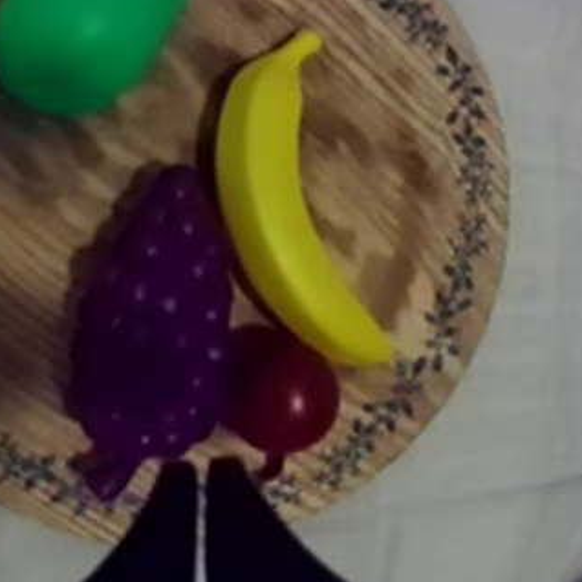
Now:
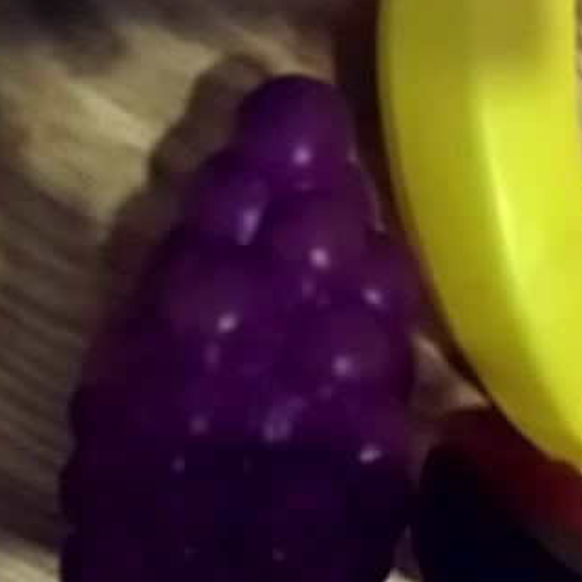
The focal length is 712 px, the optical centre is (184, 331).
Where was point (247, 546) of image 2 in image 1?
[160, 345]
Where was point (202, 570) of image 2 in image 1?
[141, 355]
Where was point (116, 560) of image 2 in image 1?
[102, 359]
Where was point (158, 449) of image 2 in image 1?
[123, 302]
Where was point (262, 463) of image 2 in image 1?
[165, 310]
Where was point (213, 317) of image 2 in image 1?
[145, 249]
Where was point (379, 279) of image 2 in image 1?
[209, 239]
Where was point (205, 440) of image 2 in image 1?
[142, 298]
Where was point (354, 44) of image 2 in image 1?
[205, 156]
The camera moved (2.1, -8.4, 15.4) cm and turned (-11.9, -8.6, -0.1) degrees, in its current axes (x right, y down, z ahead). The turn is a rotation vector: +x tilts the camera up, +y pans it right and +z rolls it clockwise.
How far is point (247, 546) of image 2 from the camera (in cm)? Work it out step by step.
In image 1: (160, 345)
Lens distortion: too large to triangulate
Estimated depth ≈ 10.7 cm
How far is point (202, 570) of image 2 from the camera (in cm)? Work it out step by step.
In image 1: (141, 355)
Lens distortion: too large to triangulate
Estimated depth ≈ 10.8 cm
